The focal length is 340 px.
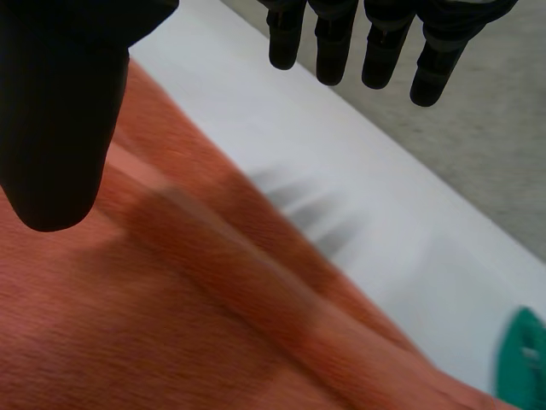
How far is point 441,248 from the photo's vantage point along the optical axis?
325mm

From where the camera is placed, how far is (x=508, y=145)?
0.446 metres

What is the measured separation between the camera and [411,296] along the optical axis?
0.255 m

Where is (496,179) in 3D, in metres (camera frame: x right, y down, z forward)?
(0.316, -0.031, 0.464)

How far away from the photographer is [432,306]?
0.255m

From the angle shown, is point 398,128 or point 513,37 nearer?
point 513,37

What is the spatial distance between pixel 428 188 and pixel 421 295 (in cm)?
21.3

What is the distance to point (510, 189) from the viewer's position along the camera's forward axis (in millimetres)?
457

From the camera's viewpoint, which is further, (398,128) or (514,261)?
(398,128)

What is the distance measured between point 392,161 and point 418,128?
10.5 centimetres

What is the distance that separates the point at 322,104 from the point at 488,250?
11.23 inches

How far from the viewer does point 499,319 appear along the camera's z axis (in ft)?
0.915

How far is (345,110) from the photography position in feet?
1.695

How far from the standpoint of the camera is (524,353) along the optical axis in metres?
0.237

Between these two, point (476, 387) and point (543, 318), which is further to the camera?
point (543, 318)

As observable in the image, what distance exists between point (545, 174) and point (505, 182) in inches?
1.71

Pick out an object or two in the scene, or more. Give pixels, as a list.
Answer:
- towel (129, 325)

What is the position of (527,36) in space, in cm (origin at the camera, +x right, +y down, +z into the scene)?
(31.5, -20.3, 40.8)
